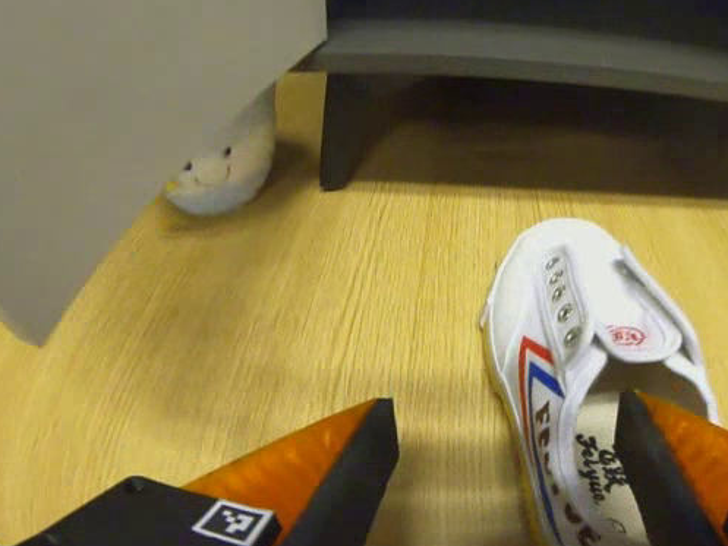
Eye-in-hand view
<question>Please estimate how far pixel <539, 473> lies from the small pale soft toy at <221, 164>.</question>
<answer>My estimate is 28.1 cm.</answer>
<question>Tell me the distance from the camera to the small pale soft toy at <221, 164>.</question>
<answer>The small pale soft toy at <221, 164> sits about 31.1 cm away.</answer>
<question>Of the two, pixel <592, 139> and the wooden floor at <273, 309>, which one is farther back?</question>
<answer>Pixel <592, 139> is farther.</answer>
<question>Which is nearest the camera out of pixel <444, 229> and pixel <396, 346>?</question>
<answer>Pixel <396, 346>.</answer>
<question>Depth estimate for pixel <599, 164>, please.</question>
<answer>34.9 cm from the camera.</answer>
<question>How far into the scene is pixel <167, 495>, counting from the camera?</question>
<answer>Estimated at 9.3 cm.</answer>
<question>Let me check the distance from the wooden floor at <273, 309> to pixel <592, 139>.</question>
<answer>Best guess: 32.0 cm.</answer>
<question>depth from camera for pixel <539, 473></question>
<answer>The camera is 16.3 cm from pixel <539, 473>.</answer>
